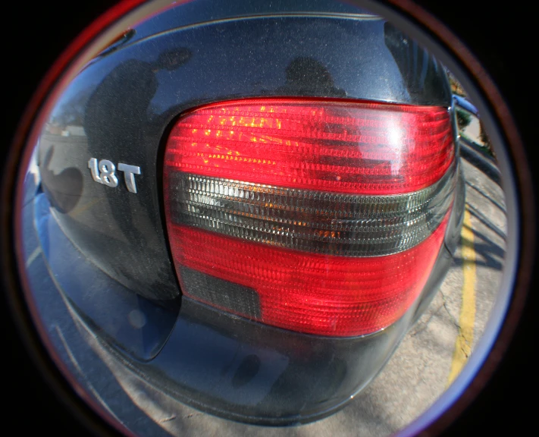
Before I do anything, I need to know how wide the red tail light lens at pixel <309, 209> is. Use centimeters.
~32.2 centimeters
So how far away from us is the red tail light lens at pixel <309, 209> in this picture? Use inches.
~18.8 inches
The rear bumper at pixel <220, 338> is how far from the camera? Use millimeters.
~559 millimeters
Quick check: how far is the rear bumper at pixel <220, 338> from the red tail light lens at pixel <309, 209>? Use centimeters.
~21.0 centimeters
